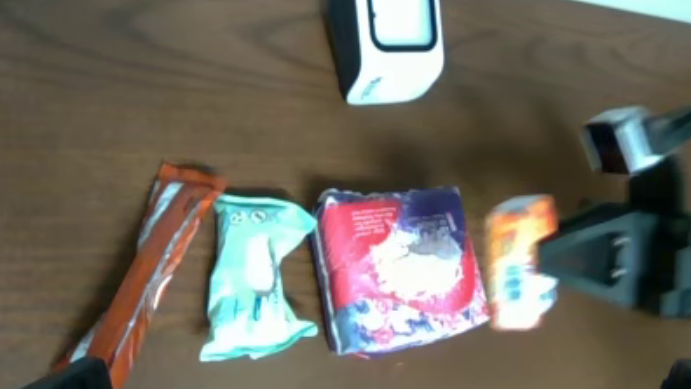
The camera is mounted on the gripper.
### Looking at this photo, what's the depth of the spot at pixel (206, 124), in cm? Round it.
That's 47 centimetres.

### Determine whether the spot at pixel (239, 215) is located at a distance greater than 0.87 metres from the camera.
No.

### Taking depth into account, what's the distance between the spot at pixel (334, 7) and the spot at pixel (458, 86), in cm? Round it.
My estimate is 16 centimetres.

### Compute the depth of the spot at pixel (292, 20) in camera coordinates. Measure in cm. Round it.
53 centimetres from the camera.

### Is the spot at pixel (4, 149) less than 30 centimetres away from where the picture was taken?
No.

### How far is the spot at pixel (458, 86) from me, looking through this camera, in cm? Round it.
Its depth is about 60 centimetres.

